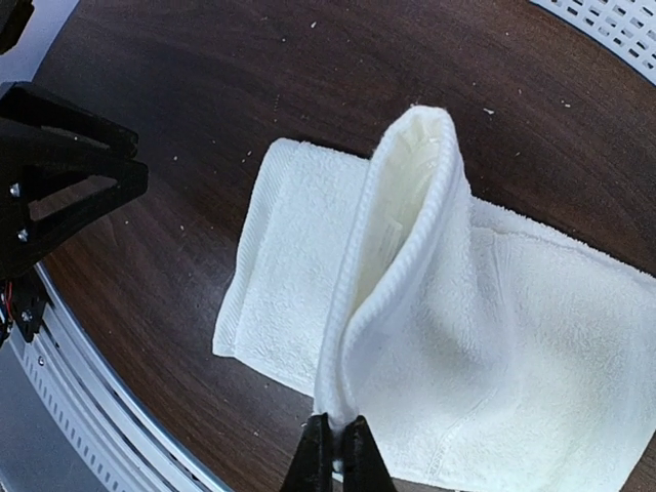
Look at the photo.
- point (563, 384) distance from viewpoint: 138 mm
- point (49, 89) distance from lens: 278 mm
- true distance point (108, 165) to point (606, 412): 275 mm
- estimated depth of point (317, 110): 188 mm
- point (563, 384) / point (160, 281) distance: 246 mm
- point (108, 165) distance from viewpoint: 124 mm
- range point (455, 406) to point (49, 89): 477 mm
- closer: point (606, 412) or point (160, 281): point (606, 412)
